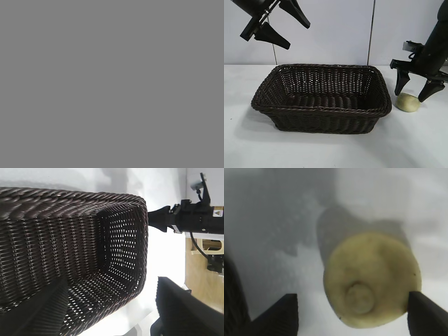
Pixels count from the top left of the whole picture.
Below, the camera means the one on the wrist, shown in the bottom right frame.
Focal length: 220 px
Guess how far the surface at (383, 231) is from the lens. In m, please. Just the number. 0.127
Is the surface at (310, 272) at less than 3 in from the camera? no
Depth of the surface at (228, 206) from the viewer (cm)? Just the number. 14.3
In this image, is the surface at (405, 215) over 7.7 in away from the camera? no
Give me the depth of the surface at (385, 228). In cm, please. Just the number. 12.7
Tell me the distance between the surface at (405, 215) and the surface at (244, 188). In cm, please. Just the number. 9.6
